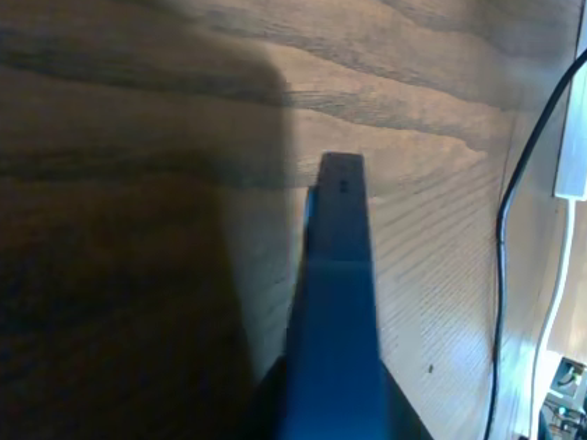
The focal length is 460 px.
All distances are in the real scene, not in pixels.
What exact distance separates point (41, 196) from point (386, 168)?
0.317 feet

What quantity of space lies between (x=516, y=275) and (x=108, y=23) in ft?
1.070

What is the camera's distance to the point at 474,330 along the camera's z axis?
0.259m

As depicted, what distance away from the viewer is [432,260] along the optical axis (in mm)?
183

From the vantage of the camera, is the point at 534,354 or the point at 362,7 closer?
the point at 362,7

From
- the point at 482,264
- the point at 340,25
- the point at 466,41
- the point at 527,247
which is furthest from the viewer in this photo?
the point at 527,247

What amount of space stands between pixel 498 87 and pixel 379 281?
4.90 inches

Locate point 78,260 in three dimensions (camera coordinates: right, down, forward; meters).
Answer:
(-0.031, 0.006, 0.070)

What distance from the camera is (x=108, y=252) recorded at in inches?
2.86

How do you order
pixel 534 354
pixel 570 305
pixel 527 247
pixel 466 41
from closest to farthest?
pixel 466 41, pixel 527 247, pixel 534 354, pixel 570 305

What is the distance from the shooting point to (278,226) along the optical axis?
103 millimetres

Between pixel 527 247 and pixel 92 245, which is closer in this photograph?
pixel 92 245

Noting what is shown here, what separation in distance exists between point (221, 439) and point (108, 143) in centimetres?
6.9

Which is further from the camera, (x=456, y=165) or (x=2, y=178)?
(x=456, y=165)

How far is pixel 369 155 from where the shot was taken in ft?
0.419

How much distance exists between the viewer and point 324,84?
0.348ft

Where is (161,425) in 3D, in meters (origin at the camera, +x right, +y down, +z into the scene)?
(-0.025, 0.039, 0.088)

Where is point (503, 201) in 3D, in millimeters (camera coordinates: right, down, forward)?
(120, -10, 249)

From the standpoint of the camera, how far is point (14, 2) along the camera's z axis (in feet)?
0.188

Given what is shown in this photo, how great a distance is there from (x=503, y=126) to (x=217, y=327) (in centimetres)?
19.5

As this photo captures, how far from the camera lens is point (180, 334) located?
8.7 cm

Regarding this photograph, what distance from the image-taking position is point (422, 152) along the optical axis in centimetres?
15.6
